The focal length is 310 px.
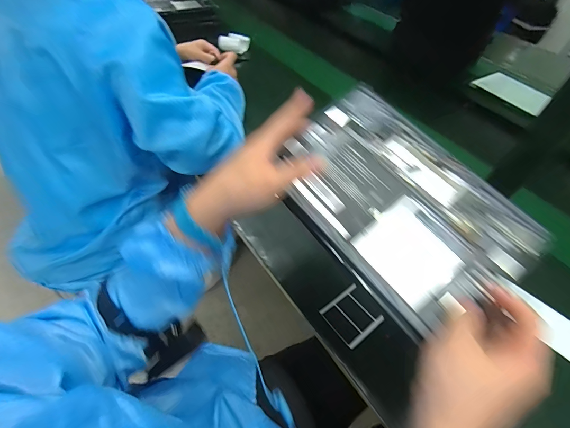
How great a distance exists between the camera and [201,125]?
497 mm

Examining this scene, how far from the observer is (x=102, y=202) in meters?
0.627

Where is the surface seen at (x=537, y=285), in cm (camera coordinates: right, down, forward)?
(43.7, 12.3, 53.8)

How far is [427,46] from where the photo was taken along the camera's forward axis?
116.0 cm

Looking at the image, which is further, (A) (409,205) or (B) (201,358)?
(B) (201,358)

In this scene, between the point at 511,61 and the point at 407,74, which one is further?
the point at 511,61

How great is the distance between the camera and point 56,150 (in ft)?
1.811

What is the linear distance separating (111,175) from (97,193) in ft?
0.168

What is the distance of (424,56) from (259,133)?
44.98 inches

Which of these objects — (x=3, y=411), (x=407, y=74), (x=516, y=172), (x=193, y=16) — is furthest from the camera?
(x=407, y=74)

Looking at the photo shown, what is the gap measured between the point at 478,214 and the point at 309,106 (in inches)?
8.16

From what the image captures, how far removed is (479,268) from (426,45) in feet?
3.732

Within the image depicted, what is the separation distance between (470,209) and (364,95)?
0.176 m

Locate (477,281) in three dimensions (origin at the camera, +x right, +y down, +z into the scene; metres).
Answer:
(0.185, 0.064, 0.300)

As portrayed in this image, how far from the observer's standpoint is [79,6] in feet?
1.418

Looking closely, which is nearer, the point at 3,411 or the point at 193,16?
the point at 3,411

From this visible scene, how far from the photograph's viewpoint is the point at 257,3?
1.461 metres

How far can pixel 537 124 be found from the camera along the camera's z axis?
41.5 cm

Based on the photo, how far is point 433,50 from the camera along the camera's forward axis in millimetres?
1167

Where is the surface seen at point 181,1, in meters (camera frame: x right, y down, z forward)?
(-0.319, -0.652, 0.959)

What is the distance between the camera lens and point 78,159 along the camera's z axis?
570 mm

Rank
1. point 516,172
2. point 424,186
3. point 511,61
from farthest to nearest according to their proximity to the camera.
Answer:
point 511,61 > point 516,172 > point 424,186

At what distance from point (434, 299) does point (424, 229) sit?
0.230 feet
